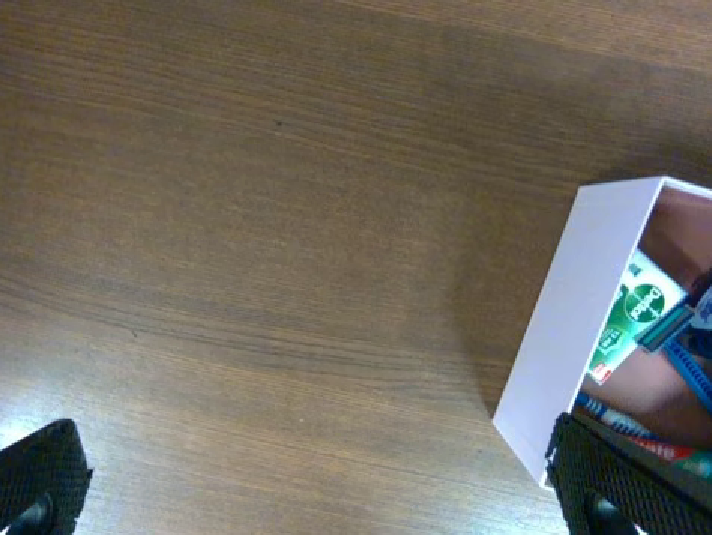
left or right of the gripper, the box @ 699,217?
right
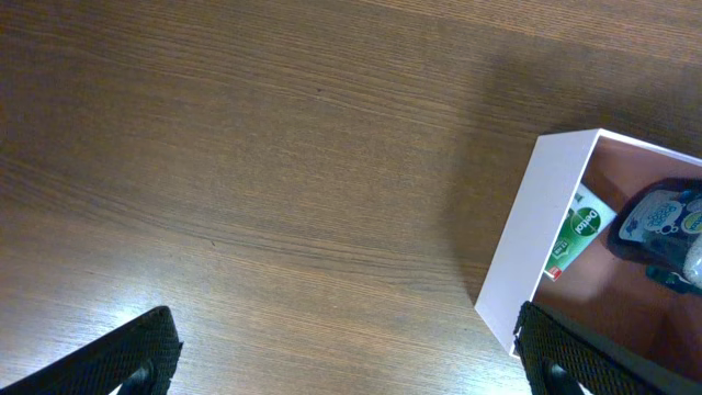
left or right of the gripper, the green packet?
right
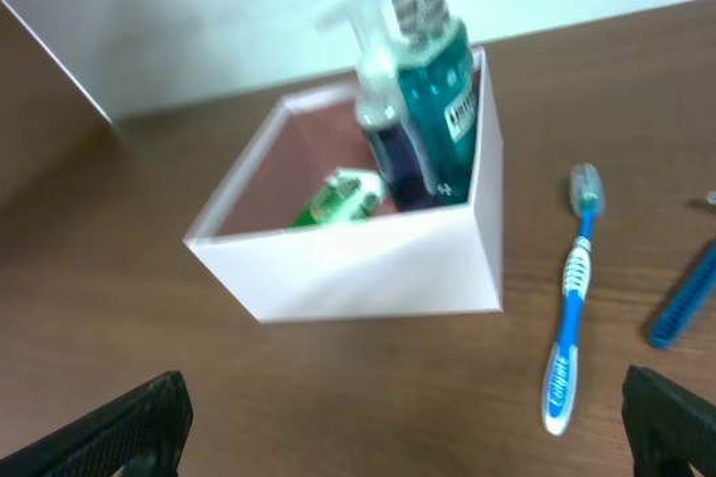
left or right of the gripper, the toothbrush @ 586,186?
right
